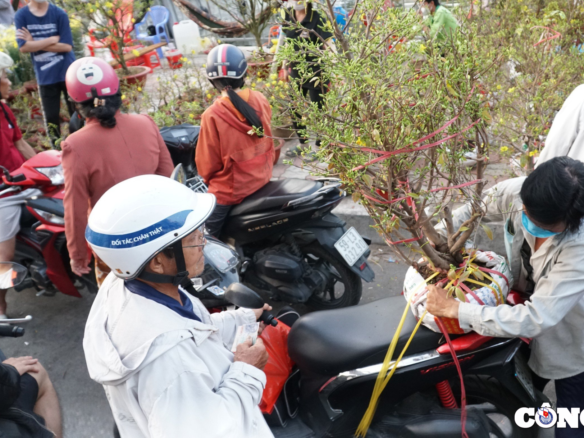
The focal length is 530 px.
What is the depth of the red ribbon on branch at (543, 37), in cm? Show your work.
Endpoints: (532, 45), (561, 34)
Physical size ≈ 24.6 cm
Apparent size = √((561 - 532)² + (45 - 34)²) = 31 px
Depth = focal length · physical size / apparent size = 530 · 24.6 / 31 = 420.6 cm
